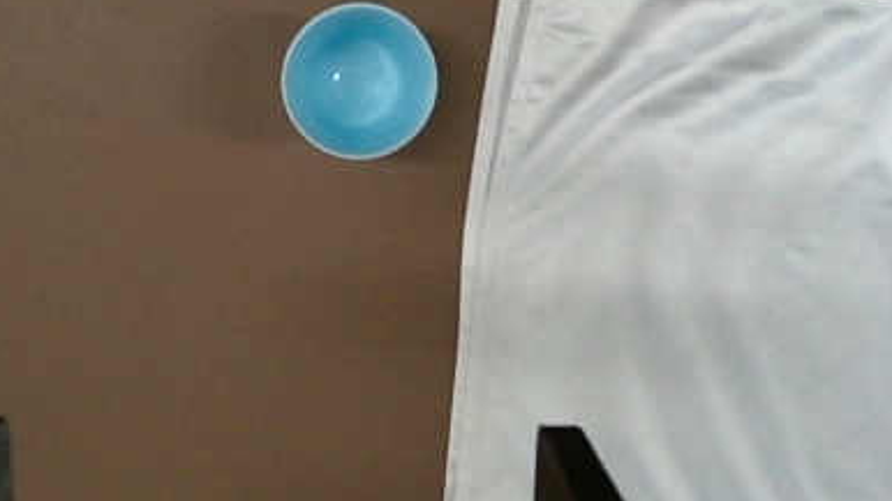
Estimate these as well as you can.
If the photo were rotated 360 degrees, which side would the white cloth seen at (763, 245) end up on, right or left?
Right
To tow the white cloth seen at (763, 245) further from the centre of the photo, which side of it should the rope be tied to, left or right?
Right
